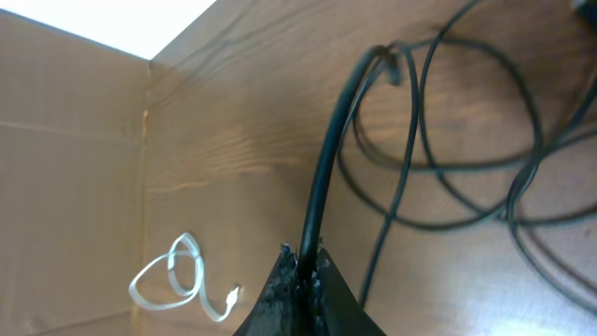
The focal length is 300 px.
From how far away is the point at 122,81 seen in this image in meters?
0.731

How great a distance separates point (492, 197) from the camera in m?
0.241

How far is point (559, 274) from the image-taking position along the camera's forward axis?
21.1 centimetres

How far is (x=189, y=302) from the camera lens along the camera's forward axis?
1.757 ft

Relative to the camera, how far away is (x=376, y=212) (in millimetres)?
309

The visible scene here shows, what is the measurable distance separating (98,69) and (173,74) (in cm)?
19.6

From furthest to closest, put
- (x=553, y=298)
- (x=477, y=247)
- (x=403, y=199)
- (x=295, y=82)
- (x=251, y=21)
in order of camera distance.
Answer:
(x=251, y=21)
(x=295, y=82)
(x=403, y=199)
(x=477, y=247)
(x=553, y=298)

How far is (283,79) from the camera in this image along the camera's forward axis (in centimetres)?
42.1

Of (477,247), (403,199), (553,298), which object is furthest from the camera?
(403,199)

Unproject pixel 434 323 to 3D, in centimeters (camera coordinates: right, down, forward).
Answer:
(12.1, 13.7, 26.2)

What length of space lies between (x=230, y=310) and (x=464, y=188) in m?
0.369

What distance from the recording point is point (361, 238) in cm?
31.8

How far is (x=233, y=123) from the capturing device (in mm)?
492

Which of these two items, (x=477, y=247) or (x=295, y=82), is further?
(x=295, y=82)

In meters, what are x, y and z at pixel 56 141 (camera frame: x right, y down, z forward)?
(-0.492, -0.051, 0.616)

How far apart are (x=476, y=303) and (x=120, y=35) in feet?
2.635

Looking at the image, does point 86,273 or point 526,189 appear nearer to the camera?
point 526,189

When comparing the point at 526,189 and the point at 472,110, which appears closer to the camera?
the point at 526,189

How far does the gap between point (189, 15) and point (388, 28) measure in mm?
463

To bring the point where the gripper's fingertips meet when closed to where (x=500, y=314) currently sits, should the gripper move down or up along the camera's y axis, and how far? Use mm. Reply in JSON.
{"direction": "down", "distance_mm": 79}

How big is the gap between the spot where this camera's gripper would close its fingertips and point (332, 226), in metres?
0.254

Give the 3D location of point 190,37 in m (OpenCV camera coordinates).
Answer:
(-0.217, -0.266, 0.624)

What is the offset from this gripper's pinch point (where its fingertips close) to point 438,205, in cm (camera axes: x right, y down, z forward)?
(12.8, 0.0, 17.4)

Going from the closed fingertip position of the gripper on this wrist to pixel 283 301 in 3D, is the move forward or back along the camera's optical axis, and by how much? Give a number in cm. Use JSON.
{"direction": "back", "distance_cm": 3.1}

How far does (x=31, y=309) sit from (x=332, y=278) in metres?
0.725

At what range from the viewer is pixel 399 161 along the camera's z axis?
297mm

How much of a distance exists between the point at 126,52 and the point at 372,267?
76.4 centimetres
